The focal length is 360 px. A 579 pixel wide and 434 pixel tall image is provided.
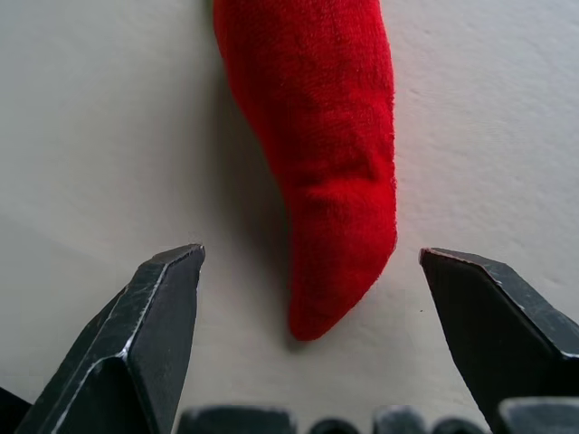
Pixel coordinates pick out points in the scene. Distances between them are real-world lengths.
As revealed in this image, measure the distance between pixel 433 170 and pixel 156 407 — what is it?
100 millimetres

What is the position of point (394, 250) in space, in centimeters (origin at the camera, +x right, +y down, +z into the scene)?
(3.4, 1.1, 11.2)

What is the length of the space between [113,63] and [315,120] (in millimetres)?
75

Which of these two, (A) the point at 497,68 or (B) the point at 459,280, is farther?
(A) the point at 497,68

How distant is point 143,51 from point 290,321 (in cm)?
10.0

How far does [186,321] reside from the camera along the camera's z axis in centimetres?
8.4

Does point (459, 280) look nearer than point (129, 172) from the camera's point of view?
Yes

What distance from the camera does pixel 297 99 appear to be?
0.09 m

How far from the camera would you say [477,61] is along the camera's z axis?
0.383ft

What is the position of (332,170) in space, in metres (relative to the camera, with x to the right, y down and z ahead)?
(0.012, -0.012, 0.093)

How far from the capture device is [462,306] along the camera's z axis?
0.266ft

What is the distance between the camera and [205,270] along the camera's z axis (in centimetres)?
11.3

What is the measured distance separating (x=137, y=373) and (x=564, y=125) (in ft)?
0.46

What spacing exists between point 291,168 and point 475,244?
65 mm

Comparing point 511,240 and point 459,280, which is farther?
point 511,240

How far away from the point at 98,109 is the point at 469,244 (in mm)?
128

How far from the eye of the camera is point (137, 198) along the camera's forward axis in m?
0.12

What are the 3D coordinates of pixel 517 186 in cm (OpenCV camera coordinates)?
(7.5, -1.0, 11.4)

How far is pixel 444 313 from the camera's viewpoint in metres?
0.09

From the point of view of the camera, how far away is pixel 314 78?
0.09 meters

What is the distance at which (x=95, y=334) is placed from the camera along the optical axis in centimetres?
6.1
